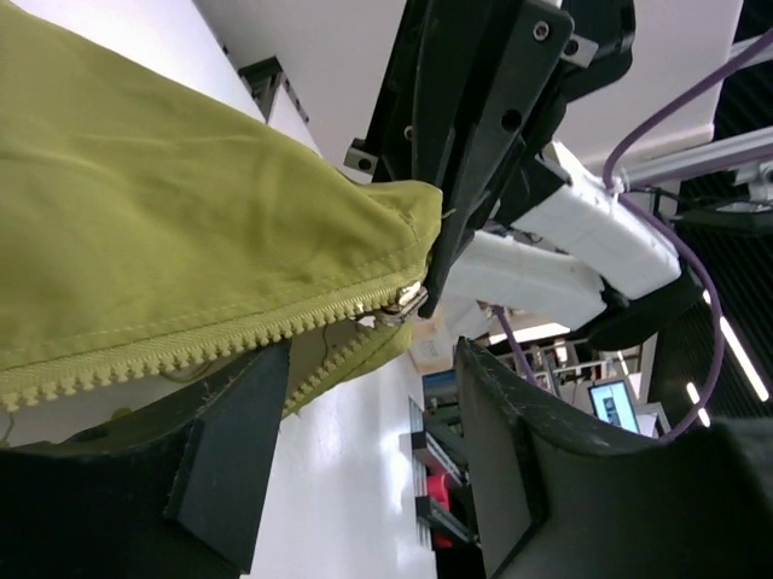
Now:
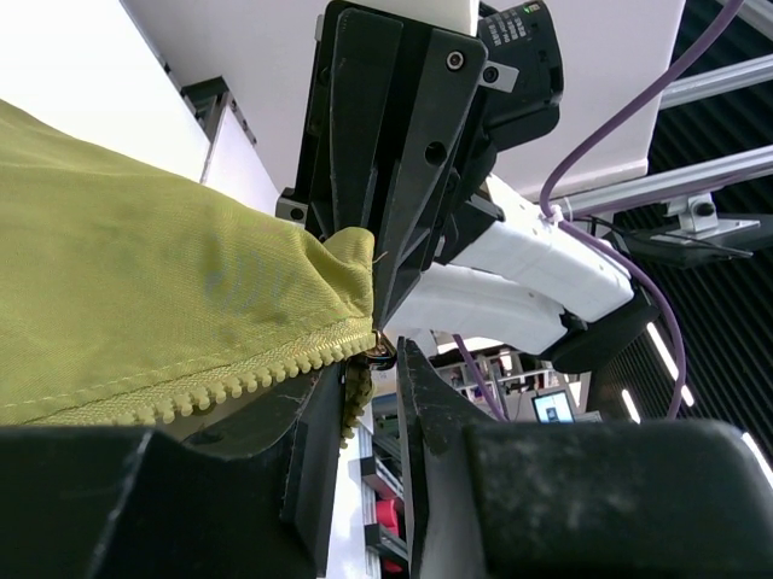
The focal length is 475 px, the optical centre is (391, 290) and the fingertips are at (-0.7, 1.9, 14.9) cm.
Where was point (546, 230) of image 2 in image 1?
[606, 201]
